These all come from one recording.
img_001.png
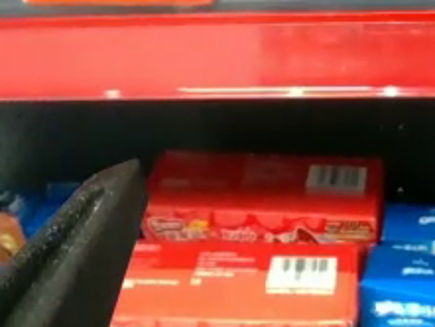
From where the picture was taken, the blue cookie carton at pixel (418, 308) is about 24.1 in away.
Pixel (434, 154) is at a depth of 29.2 in.
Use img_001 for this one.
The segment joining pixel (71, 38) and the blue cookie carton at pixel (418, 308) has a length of 16.9 in.
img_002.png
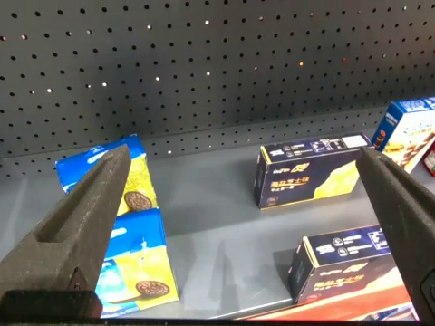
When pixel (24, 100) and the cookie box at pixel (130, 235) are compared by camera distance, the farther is pixel (24, 100).
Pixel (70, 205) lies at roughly 3.5 in from the camera.
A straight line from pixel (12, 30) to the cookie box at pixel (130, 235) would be 11.2 in long.
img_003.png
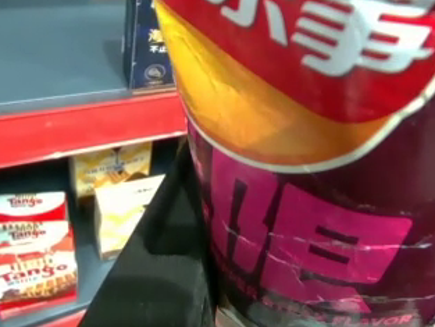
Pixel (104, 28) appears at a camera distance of 17.0 in.
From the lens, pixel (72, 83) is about 15.2 in away.
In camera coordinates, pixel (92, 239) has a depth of 31.0 in.
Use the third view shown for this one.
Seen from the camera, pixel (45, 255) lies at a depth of 24.8 in.
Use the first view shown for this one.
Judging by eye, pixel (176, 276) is 27.3 in from the camera.
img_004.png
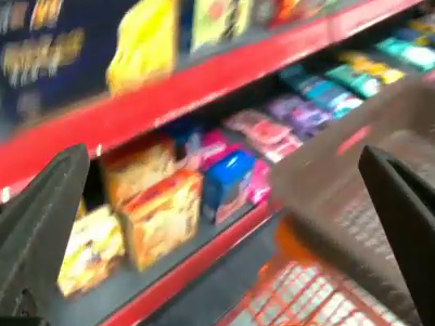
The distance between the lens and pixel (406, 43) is 44.5 in.
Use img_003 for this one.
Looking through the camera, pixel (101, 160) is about 29.2 in away.
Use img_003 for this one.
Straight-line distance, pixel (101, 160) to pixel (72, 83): 14.4 in.
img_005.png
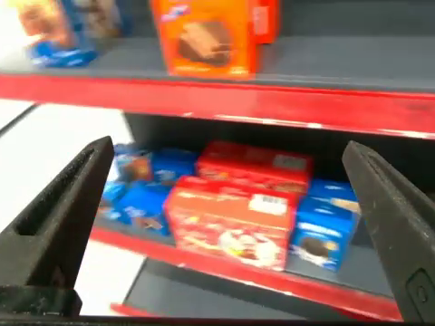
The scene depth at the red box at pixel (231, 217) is 25.5 in.
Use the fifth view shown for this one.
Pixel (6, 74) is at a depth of 17.1 in.
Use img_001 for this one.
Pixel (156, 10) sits 13.3 in from the camera.
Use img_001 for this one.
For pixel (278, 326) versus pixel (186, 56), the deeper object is pixel (278, 326).
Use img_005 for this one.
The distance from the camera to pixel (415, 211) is 3.5 in.
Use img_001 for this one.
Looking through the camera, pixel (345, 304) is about 23.7 in away.
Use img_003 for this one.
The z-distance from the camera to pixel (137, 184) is 27.9 in.
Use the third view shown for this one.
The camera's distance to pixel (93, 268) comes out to 30.1 in.
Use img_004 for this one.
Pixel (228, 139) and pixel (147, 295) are 17.6 in apart.
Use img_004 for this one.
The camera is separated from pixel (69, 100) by 11.8 in.
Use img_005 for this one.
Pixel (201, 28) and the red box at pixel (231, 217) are 16.9 in apart.
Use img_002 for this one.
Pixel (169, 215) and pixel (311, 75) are 12.5 in apart.
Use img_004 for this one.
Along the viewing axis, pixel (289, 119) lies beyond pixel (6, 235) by 36.1 in.
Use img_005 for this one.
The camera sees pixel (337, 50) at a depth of 14.5 in.
